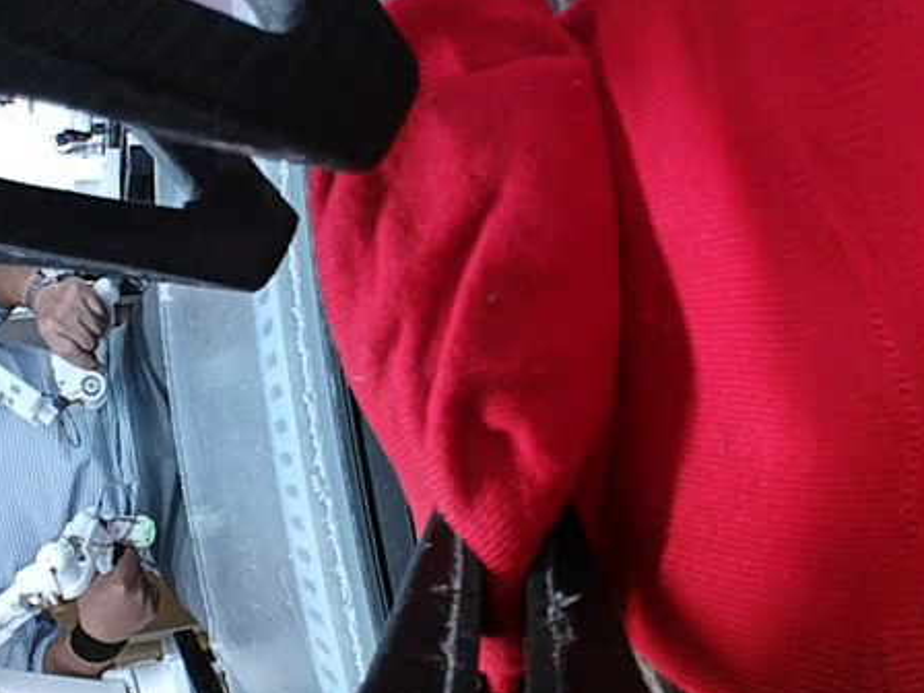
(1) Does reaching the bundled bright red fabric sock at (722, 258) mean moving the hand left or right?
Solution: right
